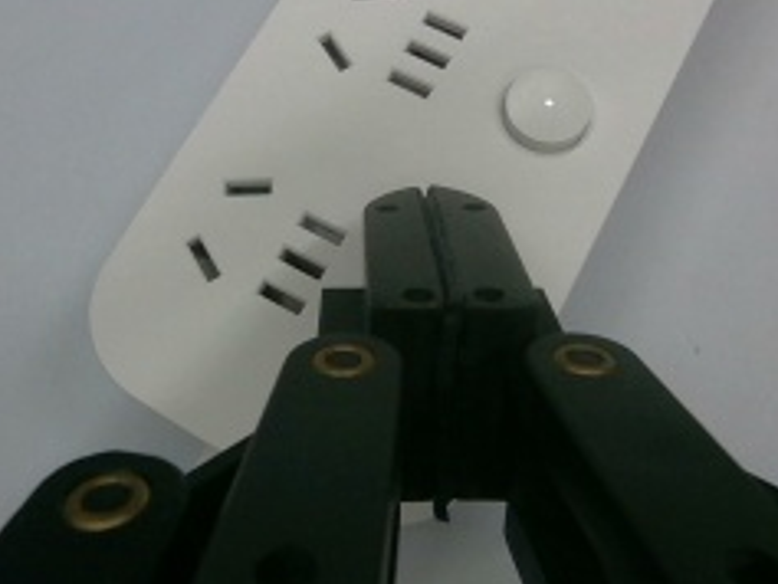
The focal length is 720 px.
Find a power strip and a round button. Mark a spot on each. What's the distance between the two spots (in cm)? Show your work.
Power strip: at (464, 60), depth ≈ 12.8 cm
Round button: at (546, 93), depth ≈ 12.3 cm
Difference in the image plane ≈ 1.5 cm
Depth difference = 12.8 - 12.3 = 0.5 cm
Total distance = sqrt(difference in the image plane^2 + depth difference^2) = sqrt(1.5^2 + 0.5^2) = 1.6 cm
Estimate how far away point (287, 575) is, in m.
0.053
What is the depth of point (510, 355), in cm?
8.2
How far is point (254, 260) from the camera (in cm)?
12.0
